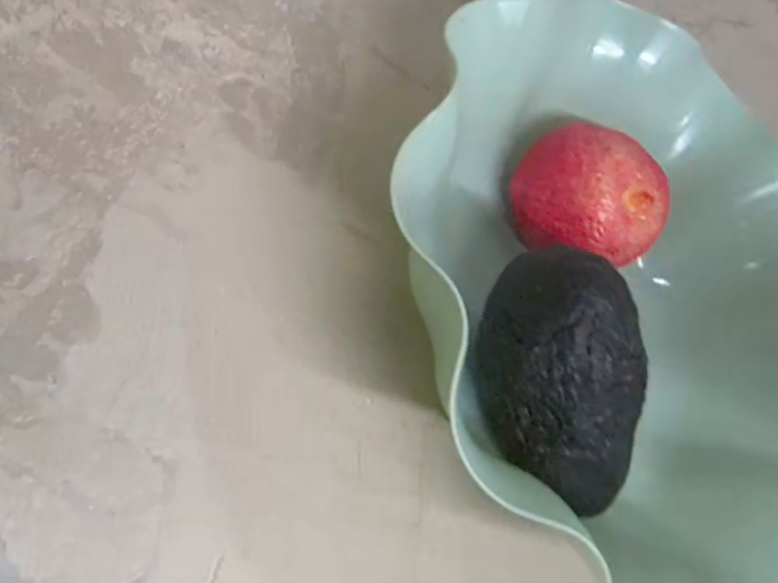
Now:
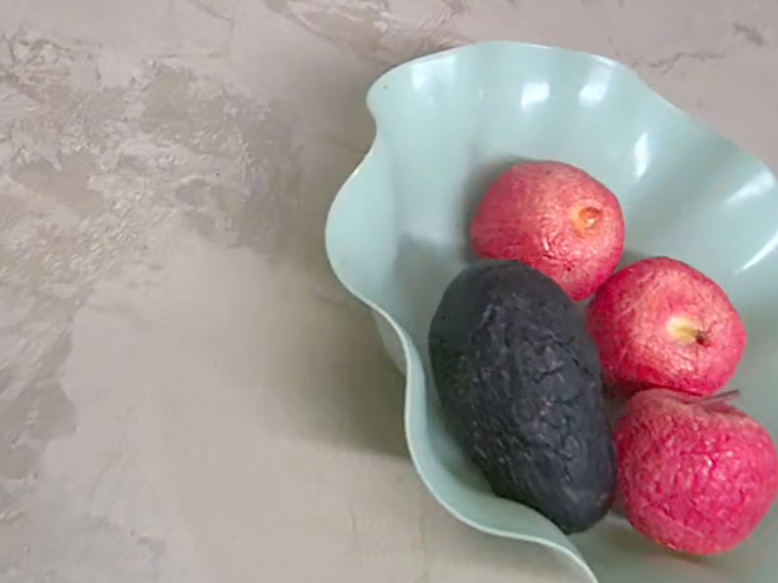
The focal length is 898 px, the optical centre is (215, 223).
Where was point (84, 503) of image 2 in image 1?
[102, 414]
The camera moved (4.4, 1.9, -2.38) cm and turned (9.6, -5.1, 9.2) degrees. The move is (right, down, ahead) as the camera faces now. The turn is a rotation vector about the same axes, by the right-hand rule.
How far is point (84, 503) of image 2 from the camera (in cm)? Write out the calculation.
In image 1: (102, 414)
Lens distortion: small, but non-square pixels can throw off triangulation
Depth by eye ≈ 28.8 cm
